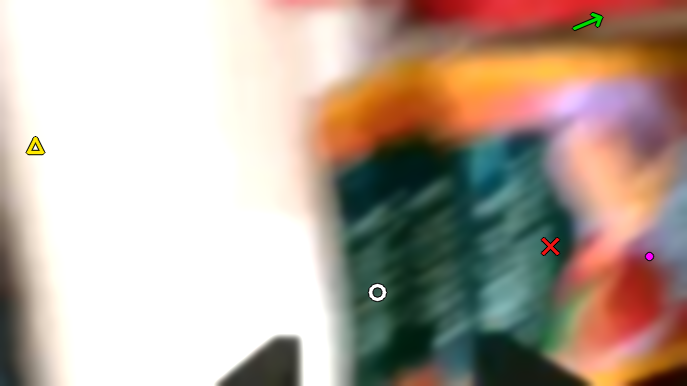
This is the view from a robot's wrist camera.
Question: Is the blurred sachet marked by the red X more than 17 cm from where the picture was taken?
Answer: Nope

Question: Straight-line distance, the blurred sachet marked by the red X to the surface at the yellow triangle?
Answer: 15.6 cm

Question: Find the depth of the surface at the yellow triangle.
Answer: 21.3 cm

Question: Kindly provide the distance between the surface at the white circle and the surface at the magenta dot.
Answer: 4.4 cm

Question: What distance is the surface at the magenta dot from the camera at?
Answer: 12.0 cm

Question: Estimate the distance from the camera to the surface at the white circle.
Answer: 12.0 cm

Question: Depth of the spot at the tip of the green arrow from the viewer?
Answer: 11.4 cm

